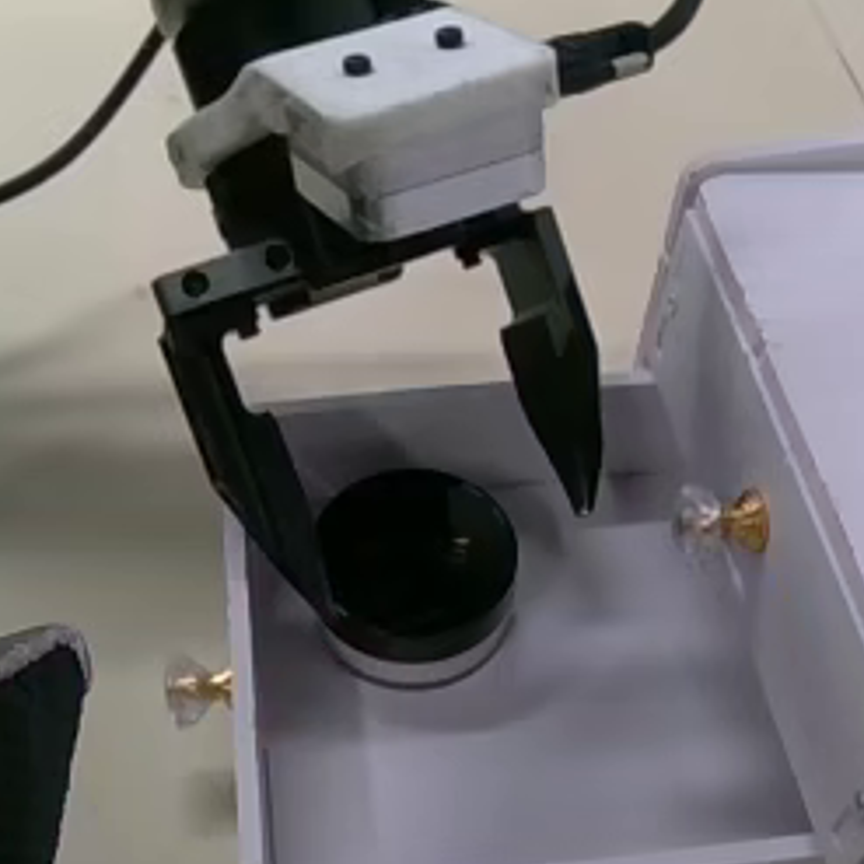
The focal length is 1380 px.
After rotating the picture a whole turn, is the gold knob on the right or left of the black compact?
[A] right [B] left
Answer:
A
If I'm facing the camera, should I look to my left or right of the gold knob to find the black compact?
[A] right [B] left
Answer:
A
